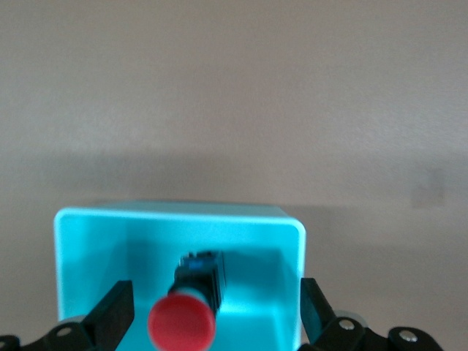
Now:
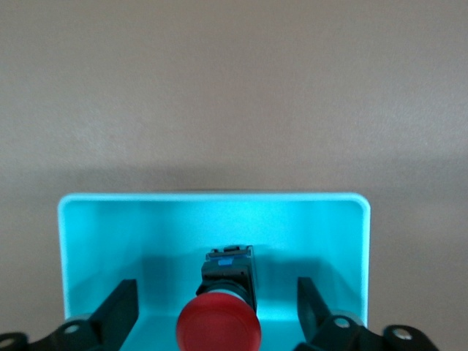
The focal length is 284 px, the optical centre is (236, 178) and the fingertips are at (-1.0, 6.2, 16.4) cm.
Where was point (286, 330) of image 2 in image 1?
[247, 323]
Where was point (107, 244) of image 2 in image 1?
[96, 247]
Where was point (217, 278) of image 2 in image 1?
[186, 280]
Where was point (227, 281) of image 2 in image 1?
[193, 283]
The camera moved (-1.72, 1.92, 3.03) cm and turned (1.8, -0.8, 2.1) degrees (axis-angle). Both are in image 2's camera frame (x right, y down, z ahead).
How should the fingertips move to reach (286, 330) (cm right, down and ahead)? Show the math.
In image 1: (247, 323)
Lens distortion: small
Corrected for the turn = (247, 323) rotated by (-1.8, 0.8, -2.1) degrees = (257, 334)
Disparity in x = 257 - 286 = -29 px
Pixels from centre = 257 - 236 = 21 px
Depth = (focal length * move right - pixels from centre * move ahead) / disparity = (284 * (-1.72) - 21 * 3.03) / (-29) = (-488.48 - 63.63) / (-29) = -552.11 / (-29) = 19.0 cm
Right of the camera = (x - centre x) * depth / focal length = (286 - 236) * 19.0 / 284 = 3.3 cm
Down from the camera = (y - centre y) * depth / focal length = (330 - 178) * 19.0 / 284 = 10.2 cm
Offset = (right, down, depth) - fingertips = (3.3, 10.2, 19.0) - (-1.0, 6.2, 16.4) = (4.3, 4.0, 2.6) cm
Between the fingers? no
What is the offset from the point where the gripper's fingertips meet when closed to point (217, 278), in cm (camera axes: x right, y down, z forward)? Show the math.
In image 1: (186, 280)
Lens distortion: small
Corrected for the turn = (186, 280) rotated by (-1.8, 0.8, -2.1) degrees = (193, 292)
Disparity in x = 193 - 217 = -24 px
Pixels from centre = 193 - 236 = -43 px
Depth = (focal length * move right - pixels from centre * move ahead) / disparity = (284 * (-1.72) - (-43) * 3.03) / (-24) = (-488.48 - (-130.29)) / (-24) = -358.19 / (-24) = 14.9 cm
Right of the camera = (x - centre x) * depth / focal length = (217 - 236) * 14.9 / 284 = -1.0 cm
Down from the camera = (y - centre y) * depth / focal length = (278 - 178) * 14.9 / 284 = 5.2 cm
Offset = (right, down, depth) - fingertips = (-1.0, 5.2, 14.9) - (-1.0, 6.2, 16.4) = (0.0, -1.0, -1.5) cm
Between the fingers? maybe
